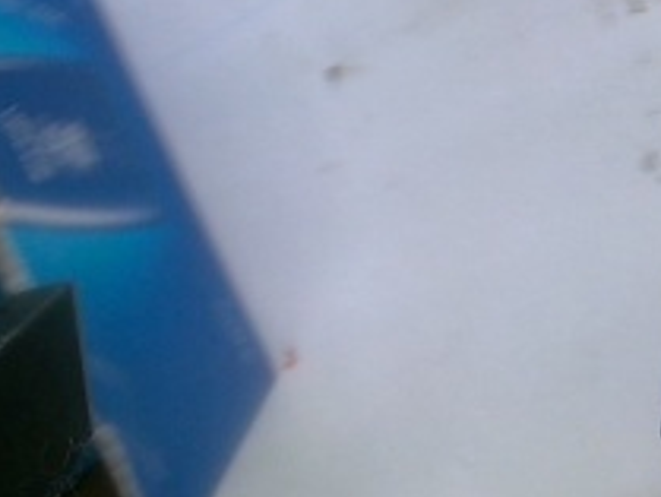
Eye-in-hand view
Of point <30, 77> and point <422, 178>, nearest the camera position is point <30, 77>.
Measured from the camera, point <368, 343> is 0.333 m away.
The depth of point <368, 305> is 0.330 m.
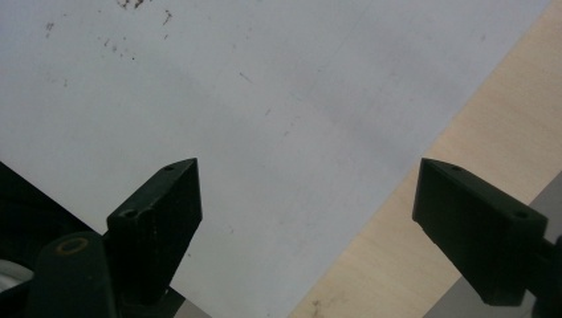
Measured from the camera, point <517, 47> is 0.253 m away.
The depth of point <236, 178> is 0.294 m.
